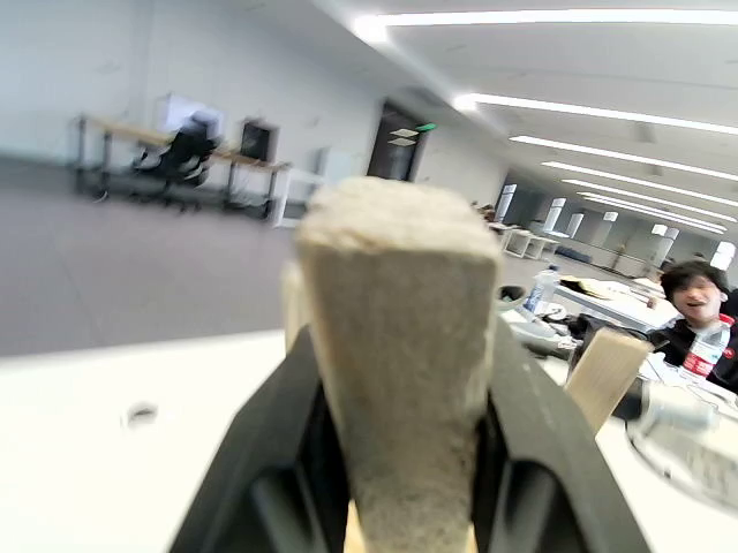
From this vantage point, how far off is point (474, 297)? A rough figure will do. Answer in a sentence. Point (474, 297) sits about 2 in away.
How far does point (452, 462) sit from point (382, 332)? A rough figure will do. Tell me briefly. Roughly 1 in.
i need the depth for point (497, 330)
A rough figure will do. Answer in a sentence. It's about 3 in away.
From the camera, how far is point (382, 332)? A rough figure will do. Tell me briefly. Maybe 2 in.
